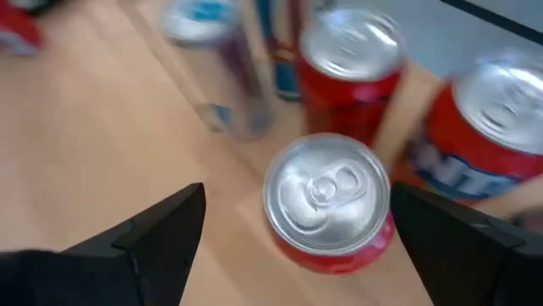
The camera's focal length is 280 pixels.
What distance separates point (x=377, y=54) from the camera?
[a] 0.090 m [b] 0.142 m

[b] 0.142 m

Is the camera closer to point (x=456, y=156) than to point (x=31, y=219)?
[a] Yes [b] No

[a] Yes

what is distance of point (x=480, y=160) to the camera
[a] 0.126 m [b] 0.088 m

[a] 0.126 m

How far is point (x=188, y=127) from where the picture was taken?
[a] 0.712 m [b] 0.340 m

[b] 0.340 m

